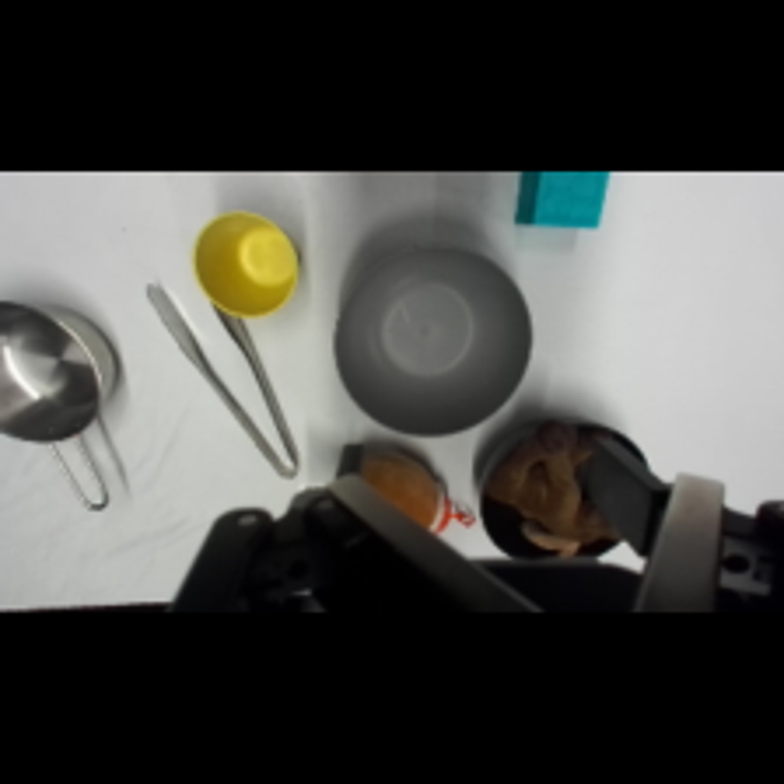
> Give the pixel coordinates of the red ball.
Not in view.
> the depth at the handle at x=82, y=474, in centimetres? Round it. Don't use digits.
Forty-seven centimetres.
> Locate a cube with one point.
x=561, y=197
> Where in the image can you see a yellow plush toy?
No yellow plush toy visible.
